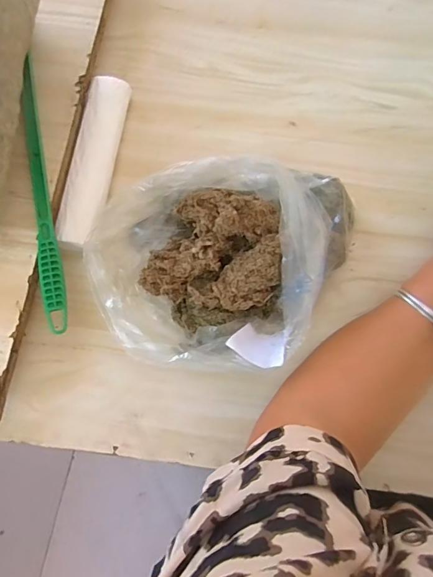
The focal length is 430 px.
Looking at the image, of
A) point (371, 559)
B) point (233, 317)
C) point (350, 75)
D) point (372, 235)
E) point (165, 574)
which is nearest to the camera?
point (371, 559)

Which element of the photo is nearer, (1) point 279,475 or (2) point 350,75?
(1) point 279,475

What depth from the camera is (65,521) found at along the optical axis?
1016 mm

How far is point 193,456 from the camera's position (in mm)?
380

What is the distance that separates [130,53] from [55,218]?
23.1 centimetres

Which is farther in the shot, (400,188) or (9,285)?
(400,188)

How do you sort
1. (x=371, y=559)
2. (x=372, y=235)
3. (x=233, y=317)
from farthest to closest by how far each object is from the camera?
(x=372, y=235)
(x=233, y=317)
(x=371, y=559)

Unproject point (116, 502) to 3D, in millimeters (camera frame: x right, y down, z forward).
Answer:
(-234, 501, 1012)

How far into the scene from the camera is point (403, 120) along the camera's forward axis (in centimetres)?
47.1

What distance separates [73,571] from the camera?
3.236 ft

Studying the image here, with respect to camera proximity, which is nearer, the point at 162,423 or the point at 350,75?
the point at 162,423

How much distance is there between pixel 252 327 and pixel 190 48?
0.34 m

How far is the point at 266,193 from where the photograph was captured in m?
0.39

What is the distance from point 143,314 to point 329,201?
19.9cm

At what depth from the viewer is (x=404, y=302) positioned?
36.4 cm

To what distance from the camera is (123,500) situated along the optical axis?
3.312 ft

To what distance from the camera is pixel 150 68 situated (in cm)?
49.5

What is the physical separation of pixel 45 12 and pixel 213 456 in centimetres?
49.5

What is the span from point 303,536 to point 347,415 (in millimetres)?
130

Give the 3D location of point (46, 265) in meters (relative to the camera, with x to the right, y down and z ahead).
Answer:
(-0.151, -0.021, 0.386)

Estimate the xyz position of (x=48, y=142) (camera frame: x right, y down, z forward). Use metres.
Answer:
(-0.164, -0.143, 0.422)

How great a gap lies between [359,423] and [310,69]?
396mm

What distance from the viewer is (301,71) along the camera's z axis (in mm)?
499
